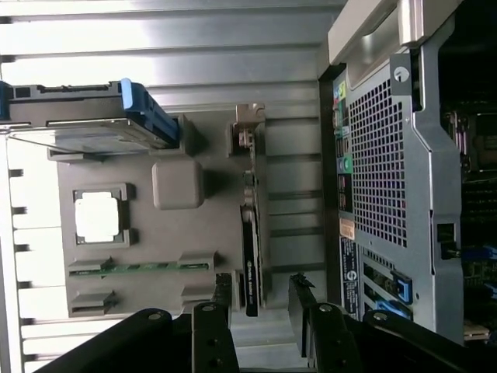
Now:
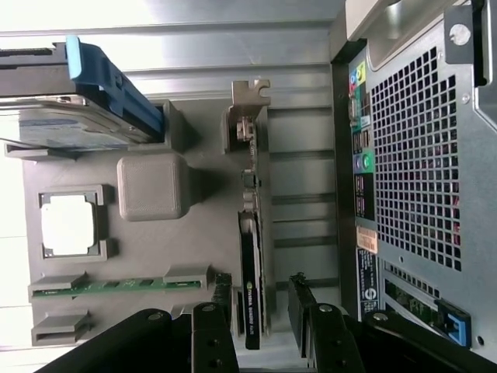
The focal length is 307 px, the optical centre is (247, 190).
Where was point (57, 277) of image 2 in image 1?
[86, 260]
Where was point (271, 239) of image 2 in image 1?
[267, 229]
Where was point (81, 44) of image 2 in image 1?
[131, 84]
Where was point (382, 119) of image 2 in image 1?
[357, 130]
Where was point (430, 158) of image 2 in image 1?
[388, 162]
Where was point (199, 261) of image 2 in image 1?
[207, 247]
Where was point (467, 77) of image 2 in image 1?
[408, 104]
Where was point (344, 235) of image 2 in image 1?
[329, 226]
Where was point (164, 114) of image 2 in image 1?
[179, 125]
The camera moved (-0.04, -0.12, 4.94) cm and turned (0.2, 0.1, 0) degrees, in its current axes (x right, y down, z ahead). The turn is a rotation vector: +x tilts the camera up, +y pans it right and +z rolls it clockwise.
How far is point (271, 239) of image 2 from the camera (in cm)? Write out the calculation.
In image 1: (267, 229)
Lens distortion: small
With the camera's turn undone = (267, 229) rotated by (-0.2, -0.1, 0) degrees = (266, 230)
Parallax in y = 230 - 239 = -9 px, too small to triangulate
Depth by eye ≈ 27.8 cm
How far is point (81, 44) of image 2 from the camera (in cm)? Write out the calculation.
In image 1: (131, 84)
Lens distortion: small
With the camera's turn undone = (131, 84) rotated by (-0.2, -0.1, 0) degrees = (131, 85)
Parallax in x = 131 - 81 = 50 px
Pixels from centre = 131 - 247 = -116 px
Depth = (focal length × move right - pixels from centre × move ahead) / parallax = (307 × (-0.04) - (-116) × 4.94) / 50 = (-12.28 - (-573.04)) / 50 = 560.76 / 50 = 11.2 cm
